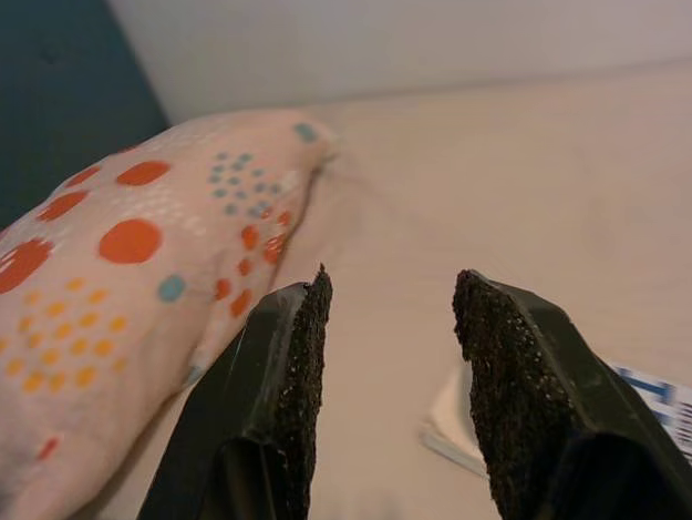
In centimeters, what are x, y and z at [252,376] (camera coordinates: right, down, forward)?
(-1.4, 1.7, 6.7)

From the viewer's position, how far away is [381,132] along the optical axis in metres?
0.828

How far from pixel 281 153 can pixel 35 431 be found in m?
0.422

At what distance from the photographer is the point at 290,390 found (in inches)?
2.68

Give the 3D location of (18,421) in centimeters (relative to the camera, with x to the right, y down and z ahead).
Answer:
(-27.2, 13.4, 37.6)

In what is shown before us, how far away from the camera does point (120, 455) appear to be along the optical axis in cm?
40.9

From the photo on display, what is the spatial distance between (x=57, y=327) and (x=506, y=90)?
2.675 ft

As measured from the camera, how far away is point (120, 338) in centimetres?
41.6

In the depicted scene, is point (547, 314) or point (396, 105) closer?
point (547, 314)

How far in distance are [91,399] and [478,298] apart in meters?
0.404

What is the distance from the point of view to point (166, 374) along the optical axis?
0.450m

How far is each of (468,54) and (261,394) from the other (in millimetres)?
956

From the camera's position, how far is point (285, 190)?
0.607m

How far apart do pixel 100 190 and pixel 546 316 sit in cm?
57.0

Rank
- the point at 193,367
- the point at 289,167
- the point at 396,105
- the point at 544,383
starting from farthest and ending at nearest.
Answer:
the point at 396,105 > the point at 289,167 > the point at 193,367 > the point at 544,383

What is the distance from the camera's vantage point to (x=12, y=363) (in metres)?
0.394

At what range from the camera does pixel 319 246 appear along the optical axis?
62.0cm

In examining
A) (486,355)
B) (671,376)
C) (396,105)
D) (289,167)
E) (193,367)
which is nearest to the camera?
(486,355)

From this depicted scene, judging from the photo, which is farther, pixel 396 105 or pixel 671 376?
pixel 396 105

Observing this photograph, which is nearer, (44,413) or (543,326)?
(543,326)

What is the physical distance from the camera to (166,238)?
47.6 centimetres

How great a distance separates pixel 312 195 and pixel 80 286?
1.241ft

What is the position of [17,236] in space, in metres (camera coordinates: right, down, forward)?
(-0.371, -0.026, 0.506)
